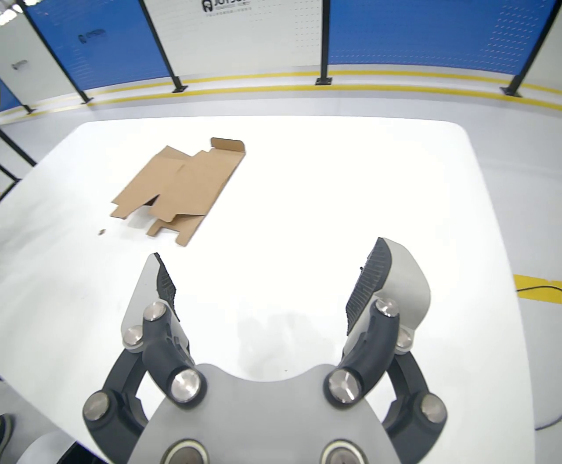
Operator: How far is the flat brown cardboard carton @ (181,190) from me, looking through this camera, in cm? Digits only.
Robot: 34.0
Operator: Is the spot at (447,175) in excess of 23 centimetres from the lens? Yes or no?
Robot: yes
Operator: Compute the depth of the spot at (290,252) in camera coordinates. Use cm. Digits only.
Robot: 28.0
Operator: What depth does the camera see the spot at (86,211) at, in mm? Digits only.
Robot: 390
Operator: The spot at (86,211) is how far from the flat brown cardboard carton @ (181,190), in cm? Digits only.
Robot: 21.6
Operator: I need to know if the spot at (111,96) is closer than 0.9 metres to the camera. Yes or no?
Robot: no
